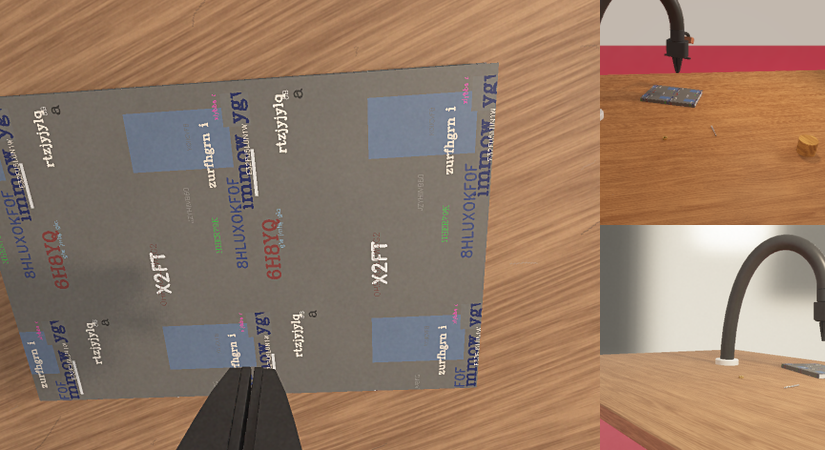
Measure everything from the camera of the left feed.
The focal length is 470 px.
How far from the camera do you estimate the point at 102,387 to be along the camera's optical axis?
0.244m

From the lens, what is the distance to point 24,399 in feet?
0.877

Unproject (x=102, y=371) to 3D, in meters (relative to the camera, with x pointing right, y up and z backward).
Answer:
(-0.101, -0.075, -0.240)

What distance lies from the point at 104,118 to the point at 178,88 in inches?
1.38

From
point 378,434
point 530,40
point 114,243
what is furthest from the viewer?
point 378,434

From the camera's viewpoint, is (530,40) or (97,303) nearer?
(530,40)

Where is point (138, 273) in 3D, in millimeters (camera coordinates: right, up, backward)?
(-76, -23, -221)

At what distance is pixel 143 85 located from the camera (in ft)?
0.679

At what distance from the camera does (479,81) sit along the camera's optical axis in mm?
187

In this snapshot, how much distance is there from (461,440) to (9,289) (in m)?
0.252

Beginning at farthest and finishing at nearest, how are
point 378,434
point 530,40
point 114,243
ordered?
point 378,434, point 114,243, point 530,40

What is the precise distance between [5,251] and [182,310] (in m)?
0.087

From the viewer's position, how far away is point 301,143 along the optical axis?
19.8 centimetres

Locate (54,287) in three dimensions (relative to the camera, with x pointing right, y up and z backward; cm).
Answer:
(-11.8, -3.0, -22.5)

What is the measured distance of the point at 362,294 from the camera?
8.68 inches

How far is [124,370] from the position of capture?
240 mm

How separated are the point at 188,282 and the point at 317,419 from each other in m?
0.112

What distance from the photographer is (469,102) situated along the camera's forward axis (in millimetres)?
190

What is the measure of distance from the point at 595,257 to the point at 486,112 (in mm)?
97

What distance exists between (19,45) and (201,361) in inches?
6.57

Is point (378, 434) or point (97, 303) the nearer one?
point (97, 303)

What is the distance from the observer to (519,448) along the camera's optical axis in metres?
0.266
